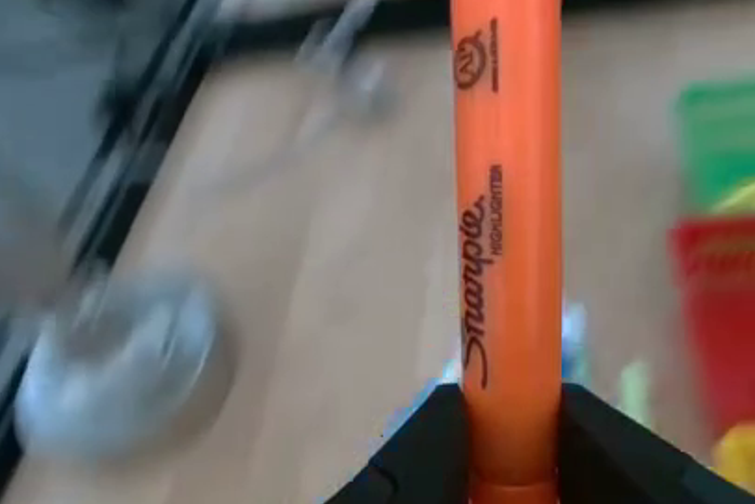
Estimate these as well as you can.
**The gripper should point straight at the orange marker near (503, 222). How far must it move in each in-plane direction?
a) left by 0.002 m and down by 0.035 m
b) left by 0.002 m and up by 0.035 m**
b

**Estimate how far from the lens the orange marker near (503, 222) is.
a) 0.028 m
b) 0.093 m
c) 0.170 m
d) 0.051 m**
b

